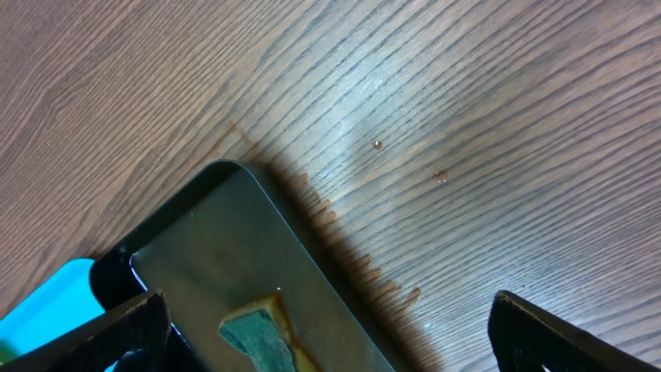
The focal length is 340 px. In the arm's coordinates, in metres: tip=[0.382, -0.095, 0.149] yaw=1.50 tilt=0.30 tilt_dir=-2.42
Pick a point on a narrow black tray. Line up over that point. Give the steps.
Narrow black tray: pixel (207, 238)
Spot straight below the gripper: (374, 187)
Gap right in the picture: about -0.138 m
Gap up in the picture: about -0.051 m
Picture right, in the arm's axes = (cos(yaw), sin(yaw)) = (cos(1.50), sin(1.50)) = (0.071, 0.997)
Picture up, in the arm's axes = (-sin(yaw), cos(yaw)) = (-0.997, 0.071)
Move = gap right * picture right + gap up * picture up = -0.138 * (0.071, 0.997) + (-0.051) * (-0.997, 0.071) = (0.041, -0.141) m
Target = tip + move = (0.382, -0.095) + (0.041, -0.141) = (0.423, -0.236) m
Length of the move = sqrt(0.041^2 + (-0.141)^2) = 0.147 m
Lined up before moving (within 0.02 m)? 0.147 >= 0.02, so no
